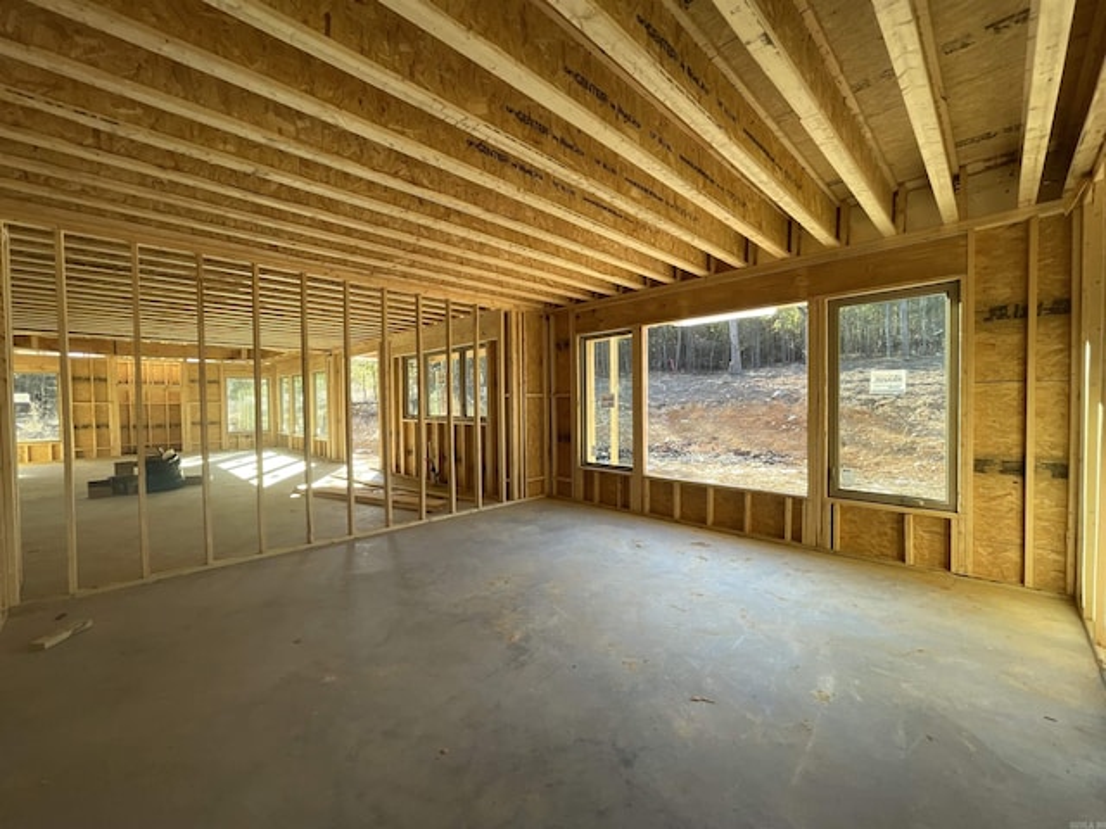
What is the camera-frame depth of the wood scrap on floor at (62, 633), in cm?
279.9
